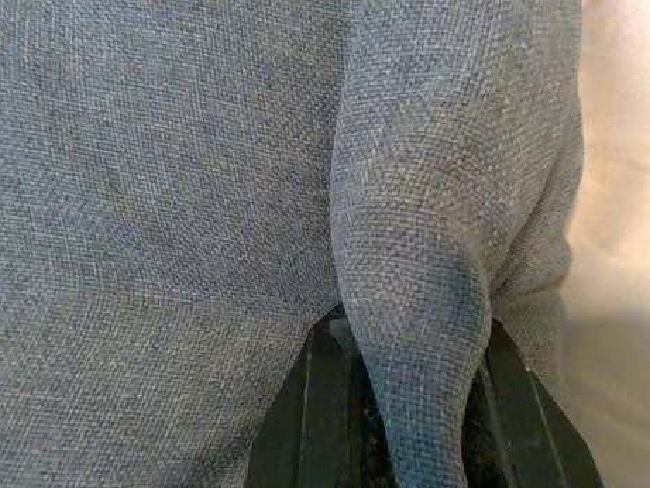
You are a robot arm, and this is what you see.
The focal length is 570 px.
Camera distance of the surface at (138, 169)? (Unit: m)
=> 0.101 m
If I'm looking through this camera, how far away is the surface at (124, 122)? (Unit: m)
=> 0.102 m
Range to the spot at (423, 344)? (Unit: m)
=> 0.069 m
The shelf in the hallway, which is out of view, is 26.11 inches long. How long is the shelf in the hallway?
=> The shelf in the hallway is 26.11 inches long.
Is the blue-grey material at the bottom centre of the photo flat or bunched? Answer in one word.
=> Bunched
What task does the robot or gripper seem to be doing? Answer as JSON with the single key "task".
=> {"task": "gripping a piece of fabric"}
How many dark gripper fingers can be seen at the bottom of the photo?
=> Two dark gripper fingers can be seen.
I want to know how far the surface at (377, 470) is from the camera. (Unit: m)
=> 0.069 m
